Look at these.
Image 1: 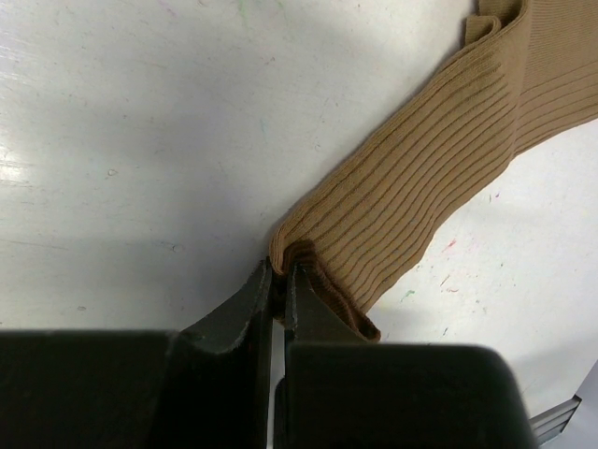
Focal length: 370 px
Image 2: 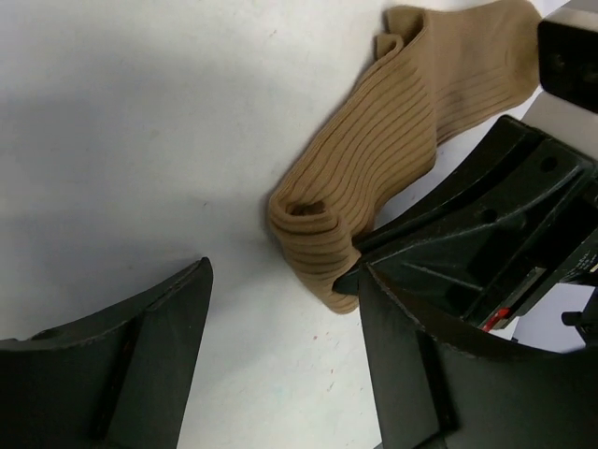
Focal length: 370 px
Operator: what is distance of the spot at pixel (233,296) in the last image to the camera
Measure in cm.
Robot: It's about 17.0 cm away.
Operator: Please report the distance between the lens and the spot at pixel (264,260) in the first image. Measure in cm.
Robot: Roughly 14.1 cm.
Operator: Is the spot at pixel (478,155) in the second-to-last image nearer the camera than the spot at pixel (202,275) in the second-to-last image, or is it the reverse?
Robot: The spot at pixel (202,275) in the second-to-last image.
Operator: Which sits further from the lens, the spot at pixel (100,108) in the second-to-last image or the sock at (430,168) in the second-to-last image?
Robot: The farther one is the sock at (430,168) in the second-to-last image.
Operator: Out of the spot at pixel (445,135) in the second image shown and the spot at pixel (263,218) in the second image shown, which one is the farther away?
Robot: It would be the spot at pixel (445,135) in the second image shown.
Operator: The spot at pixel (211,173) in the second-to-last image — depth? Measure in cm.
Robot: The camera is 12.6 cm from the spot at pixel (211,173) in the second-to-last image.
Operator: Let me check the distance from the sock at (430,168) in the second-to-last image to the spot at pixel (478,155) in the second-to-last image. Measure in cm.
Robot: approx 3.0 cm
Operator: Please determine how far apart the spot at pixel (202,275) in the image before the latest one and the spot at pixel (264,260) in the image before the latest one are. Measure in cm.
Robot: Around 2.5 cm.
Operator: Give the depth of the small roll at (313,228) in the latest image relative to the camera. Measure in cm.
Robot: Looks like 16.0 cm.
